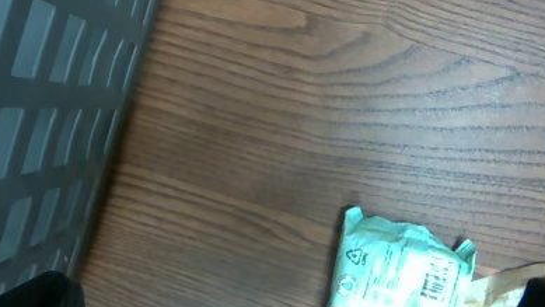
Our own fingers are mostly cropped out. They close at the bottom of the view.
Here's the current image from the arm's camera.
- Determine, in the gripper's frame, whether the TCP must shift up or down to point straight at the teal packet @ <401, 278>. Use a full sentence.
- For pointing at the teal packet @ <401, 278>, the required vertical shift in the gripper's frame is down.
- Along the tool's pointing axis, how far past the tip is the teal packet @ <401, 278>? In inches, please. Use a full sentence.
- Along the gripper's pointing direction, the teal packet @ <401, 278> lies ahead of the fingertips by 4.9 inches.
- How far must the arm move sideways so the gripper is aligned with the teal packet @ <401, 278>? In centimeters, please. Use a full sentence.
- The arm's lateral step to align the jaws with the teal packet @ <401, 278> is 6.2 centimeters to the right.
